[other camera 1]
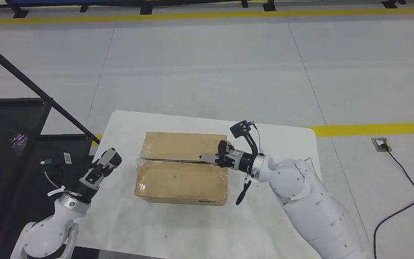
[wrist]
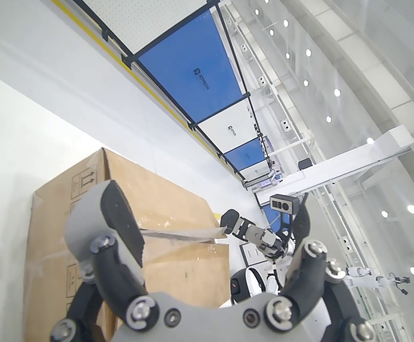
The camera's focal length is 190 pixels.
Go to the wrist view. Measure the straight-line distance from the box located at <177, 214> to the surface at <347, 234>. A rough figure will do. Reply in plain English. It comes to 656 cm.
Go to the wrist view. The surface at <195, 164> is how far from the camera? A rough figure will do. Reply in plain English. About 284 cm from the camera.
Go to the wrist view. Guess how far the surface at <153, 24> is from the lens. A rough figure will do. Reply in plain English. Somewhere near 197 cm.
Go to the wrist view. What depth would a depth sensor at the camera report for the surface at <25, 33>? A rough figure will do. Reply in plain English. 119 cm from the camera.
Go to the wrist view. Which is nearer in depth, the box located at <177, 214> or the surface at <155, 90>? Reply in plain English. The box located at <177, 214> is nearer the lens.
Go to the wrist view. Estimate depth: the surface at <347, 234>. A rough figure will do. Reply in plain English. I'd estimate 511 cm.
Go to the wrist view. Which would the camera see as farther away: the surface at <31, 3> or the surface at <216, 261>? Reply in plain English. The surface at <31, 3> is deeper.
